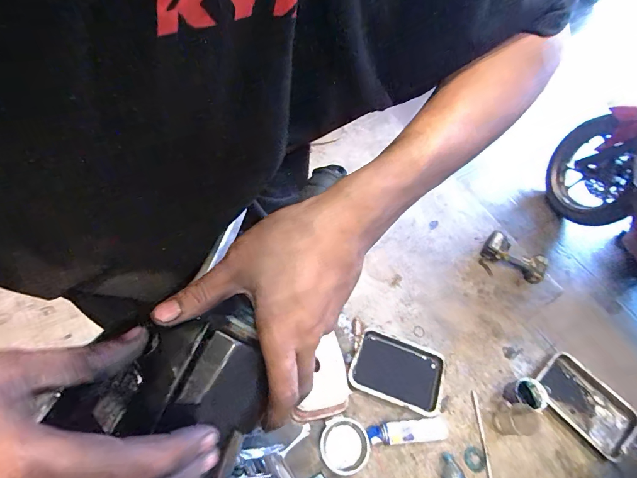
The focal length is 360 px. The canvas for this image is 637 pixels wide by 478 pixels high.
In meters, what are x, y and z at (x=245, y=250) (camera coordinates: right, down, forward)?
(-0.044, 0.007, 0.217)

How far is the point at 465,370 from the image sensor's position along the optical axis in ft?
4.160

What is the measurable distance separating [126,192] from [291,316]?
0.216m

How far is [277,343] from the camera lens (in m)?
0.214

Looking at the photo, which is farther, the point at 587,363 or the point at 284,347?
the point at 587,363

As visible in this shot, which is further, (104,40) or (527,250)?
(527,250)

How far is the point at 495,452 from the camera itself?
1.159 meters

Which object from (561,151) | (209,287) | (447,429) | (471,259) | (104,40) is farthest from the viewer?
(561,151)

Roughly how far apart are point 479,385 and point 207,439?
51.28 inches

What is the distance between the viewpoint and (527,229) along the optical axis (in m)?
1.600

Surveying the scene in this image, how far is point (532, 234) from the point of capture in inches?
62.63

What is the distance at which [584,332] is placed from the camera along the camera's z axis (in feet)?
4.174

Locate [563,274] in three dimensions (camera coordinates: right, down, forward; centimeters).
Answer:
(94.7, 13.8, 139.3)

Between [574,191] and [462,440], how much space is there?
1175 millimetres

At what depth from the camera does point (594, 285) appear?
4.797 feet

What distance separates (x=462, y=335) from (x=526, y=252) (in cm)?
47.7

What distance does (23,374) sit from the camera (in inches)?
6.42

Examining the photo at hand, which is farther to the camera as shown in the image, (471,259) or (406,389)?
(471,259)

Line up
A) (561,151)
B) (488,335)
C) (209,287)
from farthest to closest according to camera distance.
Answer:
1. (561,151)
2. (488,335)
3. (209,287)

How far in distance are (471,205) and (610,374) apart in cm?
82.9

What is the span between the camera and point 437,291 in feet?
4.790

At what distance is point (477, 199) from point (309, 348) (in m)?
1.750

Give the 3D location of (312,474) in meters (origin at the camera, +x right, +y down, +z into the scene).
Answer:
(-0.018, 0.723, 1.103)
